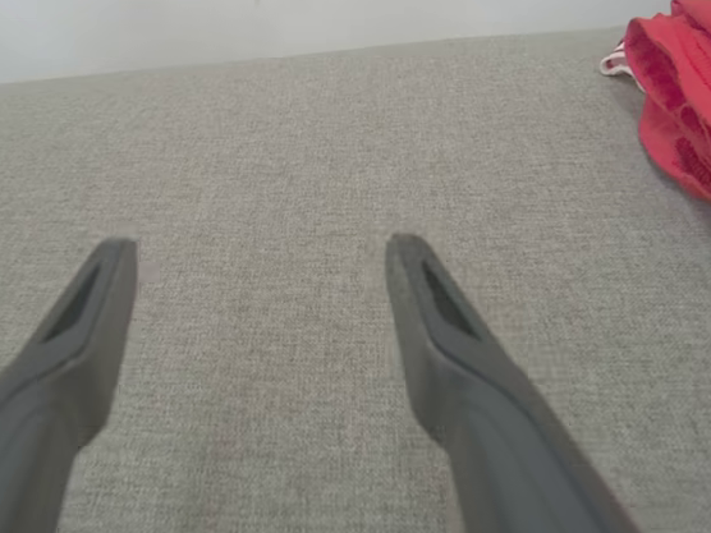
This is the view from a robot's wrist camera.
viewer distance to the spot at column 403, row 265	10.2 cm
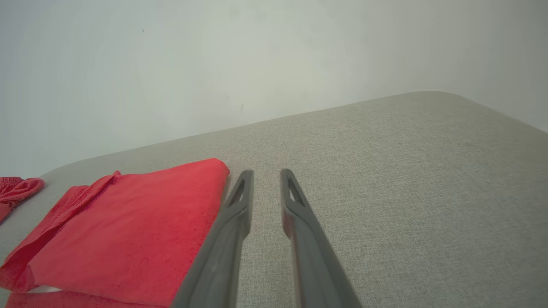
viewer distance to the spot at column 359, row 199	21.2 cm
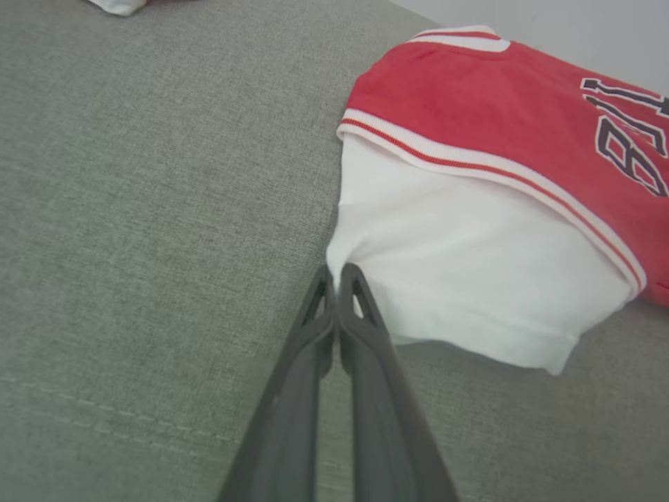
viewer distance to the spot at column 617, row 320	17.2 cm
